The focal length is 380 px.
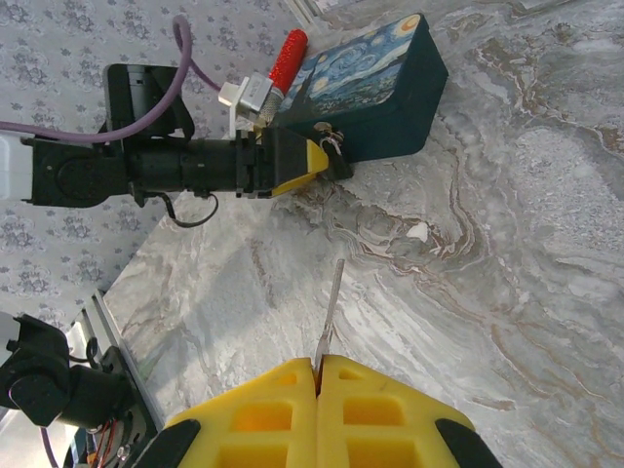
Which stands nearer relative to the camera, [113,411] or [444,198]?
[444,198]

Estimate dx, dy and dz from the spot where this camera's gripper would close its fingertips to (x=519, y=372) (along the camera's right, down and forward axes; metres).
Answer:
(0.123, 0.049, 0.135)

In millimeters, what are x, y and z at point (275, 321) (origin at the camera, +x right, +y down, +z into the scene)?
(-39, 88, 381)

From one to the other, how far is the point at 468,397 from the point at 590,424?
0.063 meters

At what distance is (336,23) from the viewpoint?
0.704 meters

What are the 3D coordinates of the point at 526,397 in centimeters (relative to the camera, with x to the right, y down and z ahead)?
(12.4, 9.5, 21.9)

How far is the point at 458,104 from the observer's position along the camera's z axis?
38.7 centimetres

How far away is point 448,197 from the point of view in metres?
0.332

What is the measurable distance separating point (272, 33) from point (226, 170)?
0.588 metres

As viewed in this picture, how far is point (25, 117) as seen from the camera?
0.589 m

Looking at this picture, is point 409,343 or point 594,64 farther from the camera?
point 594,64

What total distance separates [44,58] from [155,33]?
182mm

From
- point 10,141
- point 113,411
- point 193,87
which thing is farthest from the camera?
point 193,87

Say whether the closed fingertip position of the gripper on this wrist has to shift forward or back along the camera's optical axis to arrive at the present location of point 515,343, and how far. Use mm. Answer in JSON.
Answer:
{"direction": "forward", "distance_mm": 145}

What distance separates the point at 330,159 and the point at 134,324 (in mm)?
377

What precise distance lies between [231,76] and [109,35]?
223 millimetres

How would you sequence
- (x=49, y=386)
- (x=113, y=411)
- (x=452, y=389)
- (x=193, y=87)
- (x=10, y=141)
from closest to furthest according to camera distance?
(x=452, y=389) < (x=10, y=141) < (x=49, y=386) < (x=113, y=411) < (x=193, y=87)

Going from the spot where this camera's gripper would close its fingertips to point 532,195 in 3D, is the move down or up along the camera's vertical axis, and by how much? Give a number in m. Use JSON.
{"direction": "up", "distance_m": 0.064}

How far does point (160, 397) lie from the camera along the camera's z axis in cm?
42.6

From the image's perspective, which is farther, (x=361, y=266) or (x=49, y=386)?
(x=49, y=386)

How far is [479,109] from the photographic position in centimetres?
36.7

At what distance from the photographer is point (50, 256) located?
0.651 m

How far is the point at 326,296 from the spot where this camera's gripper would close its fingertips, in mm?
265

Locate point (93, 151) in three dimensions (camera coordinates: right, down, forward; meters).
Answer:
(-0.177, -0.066, 0.303)

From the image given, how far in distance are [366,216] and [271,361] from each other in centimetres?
16.6

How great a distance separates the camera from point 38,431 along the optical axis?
22.07 inches

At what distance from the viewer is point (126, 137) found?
0.319 meters
